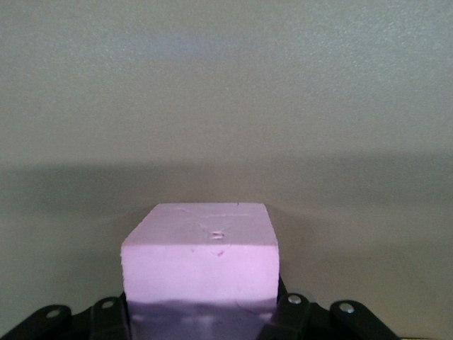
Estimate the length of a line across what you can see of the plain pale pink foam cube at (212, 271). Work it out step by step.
Physical size ≈ 6.2 cm
Edges: (123, 271), (278, 271)
Size in pixels = 278 - 123 = 155 px
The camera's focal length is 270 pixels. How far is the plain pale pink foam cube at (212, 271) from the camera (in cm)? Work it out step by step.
Depth = focal length × physical size / size in pixels = 270 × 6.2 / 155 = 10.8 cm
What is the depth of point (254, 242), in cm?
10.9
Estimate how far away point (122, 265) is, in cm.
11.0
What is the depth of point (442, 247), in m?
0.167
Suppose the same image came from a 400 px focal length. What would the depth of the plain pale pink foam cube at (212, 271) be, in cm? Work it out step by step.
Depth = focal length × physical size / size in pixels = 400 × 6.2 / 155 = 16.0 cm
